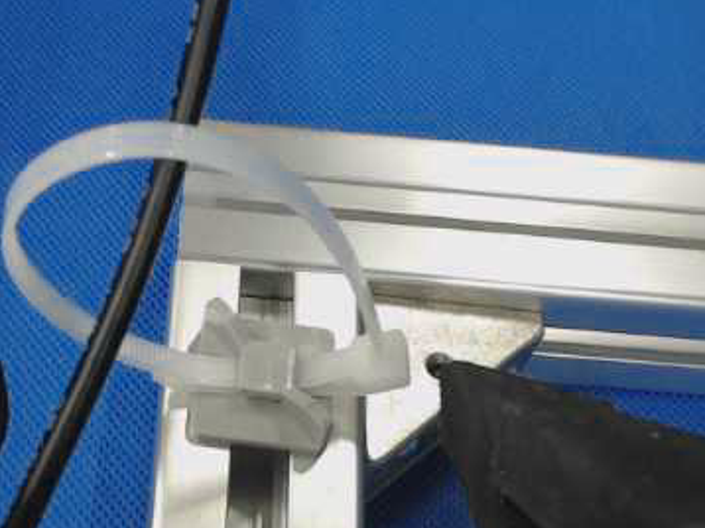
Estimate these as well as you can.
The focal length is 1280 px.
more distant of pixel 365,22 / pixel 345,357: Pixel 365,22
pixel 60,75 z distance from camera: 9.7 inches
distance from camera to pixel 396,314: 7.7 inches
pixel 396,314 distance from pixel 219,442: 1.5 inches
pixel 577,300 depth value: 7.8 inches
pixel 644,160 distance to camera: 8.4 inches
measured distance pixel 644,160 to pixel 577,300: 1.2 inches
